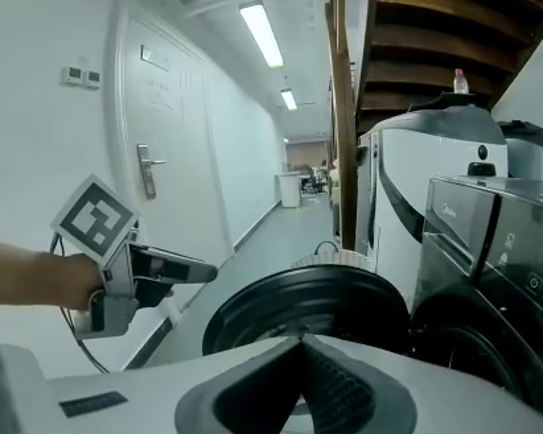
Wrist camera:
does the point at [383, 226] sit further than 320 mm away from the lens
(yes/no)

Yes.

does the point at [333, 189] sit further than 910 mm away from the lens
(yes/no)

Yes.

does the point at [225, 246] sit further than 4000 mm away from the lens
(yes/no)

No.

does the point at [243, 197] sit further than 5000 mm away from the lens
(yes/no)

No.

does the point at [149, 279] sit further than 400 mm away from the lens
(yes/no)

No.

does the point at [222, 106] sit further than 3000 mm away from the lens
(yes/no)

No.

